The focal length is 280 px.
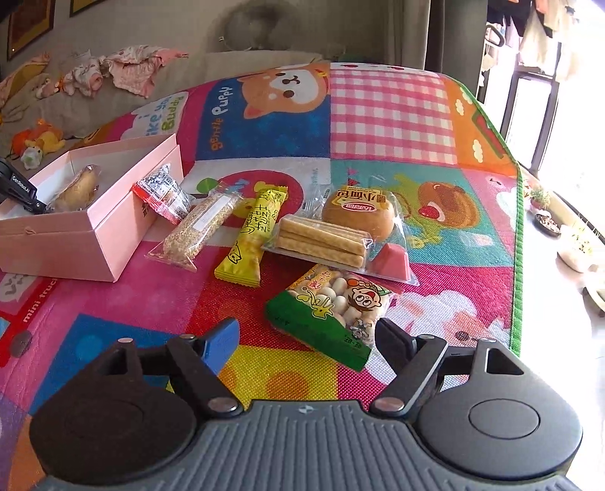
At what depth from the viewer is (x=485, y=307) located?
7.90 inches

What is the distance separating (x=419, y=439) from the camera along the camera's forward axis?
0.045 meters

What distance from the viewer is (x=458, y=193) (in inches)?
12.96

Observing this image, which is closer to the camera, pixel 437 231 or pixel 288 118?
pixel 437 231

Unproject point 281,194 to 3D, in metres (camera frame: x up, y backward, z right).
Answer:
(0.065, -0.296, -0.027)

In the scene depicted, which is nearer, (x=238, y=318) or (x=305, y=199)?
(x=238, y=318)

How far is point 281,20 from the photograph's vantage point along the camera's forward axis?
831 mm

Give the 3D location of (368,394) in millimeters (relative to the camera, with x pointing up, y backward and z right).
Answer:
(-80, -146, 35)

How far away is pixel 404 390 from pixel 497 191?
15.48 inches

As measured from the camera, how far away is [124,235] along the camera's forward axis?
0.685 feet

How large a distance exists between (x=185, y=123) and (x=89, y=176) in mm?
177

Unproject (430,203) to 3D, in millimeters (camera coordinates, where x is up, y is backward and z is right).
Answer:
(64, -318, 151)

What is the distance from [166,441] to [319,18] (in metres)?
1.332

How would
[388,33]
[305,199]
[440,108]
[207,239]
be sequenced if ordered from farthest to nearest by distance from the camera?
[388,33]
[440,108]
[305,199]
[207,239]

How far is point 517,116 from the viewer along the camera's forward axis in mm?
2148

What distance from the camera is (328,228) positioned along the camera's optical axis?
0.211 m

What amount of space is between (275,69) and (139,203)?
1.197ft

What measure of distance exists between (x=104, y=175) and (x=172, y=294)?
10.10 inches

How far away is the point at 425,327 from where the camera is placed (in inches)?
7.33

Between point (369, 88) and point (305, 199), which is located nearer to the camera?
point (305, 199)

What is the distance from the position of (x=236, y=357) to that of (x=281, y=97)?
1.231ft

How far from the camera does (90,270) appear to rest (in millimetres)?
185

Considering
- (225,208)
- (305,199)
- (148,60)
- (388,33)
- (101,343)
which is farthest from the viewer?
(148,60)
